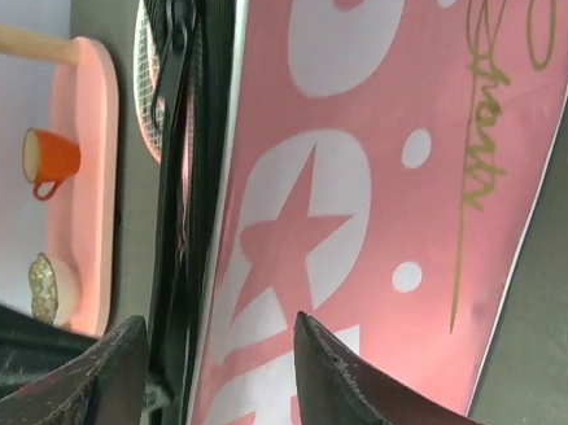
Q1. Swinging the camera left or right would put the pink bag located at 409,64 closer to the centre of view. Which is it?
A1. Right.

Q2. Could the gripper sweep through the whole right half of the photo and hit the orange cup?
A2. No.

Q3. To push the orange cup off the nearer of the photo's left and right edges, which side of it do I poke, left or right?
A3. Right.

